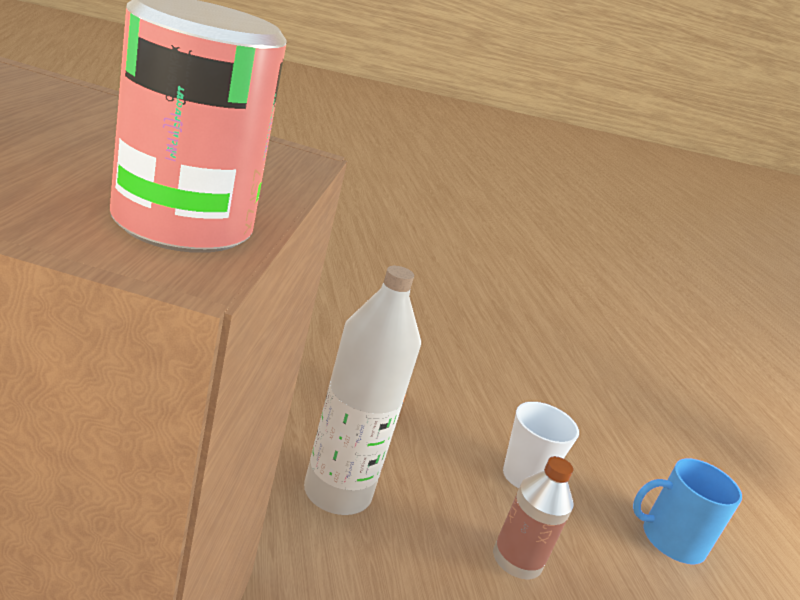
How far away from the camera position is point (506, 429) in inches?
44.42

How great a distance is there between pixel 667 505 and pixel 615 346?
1.858 ft

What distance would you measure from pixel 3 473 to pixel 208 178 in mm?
188

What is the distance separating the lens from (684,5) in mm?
3399

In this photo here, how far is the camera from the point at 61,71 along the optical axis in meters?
2.180

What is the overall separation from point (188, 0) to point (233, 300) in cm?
15.4

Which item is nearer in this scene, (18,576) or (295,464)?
(18,576)

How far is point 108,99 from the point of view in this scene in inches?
21.68

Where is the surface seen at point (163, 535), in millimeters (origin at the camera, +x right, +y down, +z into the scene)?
(-123, 123, 380)

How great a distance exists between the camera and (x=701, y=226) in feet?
8.220

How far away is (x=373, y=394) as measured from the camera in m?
0.800

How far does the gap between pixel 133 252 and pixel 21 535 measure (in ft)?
0.567

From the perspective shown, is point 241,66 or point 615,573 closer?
point 241,66

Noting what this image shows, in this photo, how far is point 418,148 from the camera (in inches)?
96.56

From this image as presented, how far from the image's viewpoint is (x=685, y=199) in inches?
110.19

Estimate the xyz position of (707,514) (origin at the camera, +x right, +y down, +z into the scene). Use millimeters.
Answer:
(390, 272, 924)

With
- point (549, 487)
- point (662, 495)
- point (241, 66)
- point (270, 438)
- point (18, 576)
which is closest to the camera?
point (241, 66)
